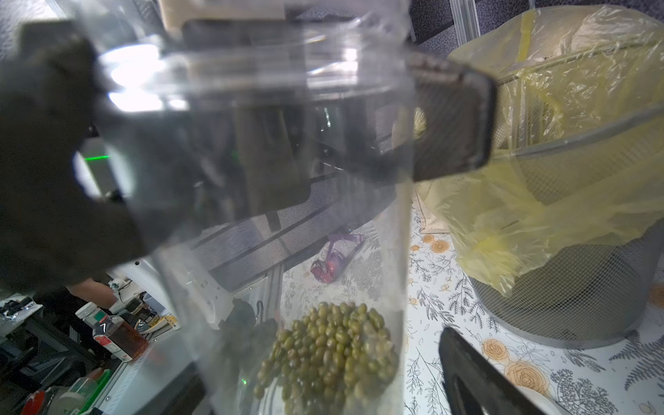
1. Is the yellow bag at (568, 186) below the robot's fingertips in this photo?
No.
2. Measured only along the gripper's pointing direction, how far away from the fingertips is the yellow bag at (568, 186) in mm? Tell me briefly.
The yellow bag at (568, 186): 103 mm.
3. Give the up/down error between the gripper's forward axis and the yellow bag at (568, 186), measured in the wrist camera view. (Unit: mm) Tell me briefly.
Approximately 24 mm up.
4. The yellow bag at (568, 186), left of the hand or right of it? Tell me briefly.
Should be right.
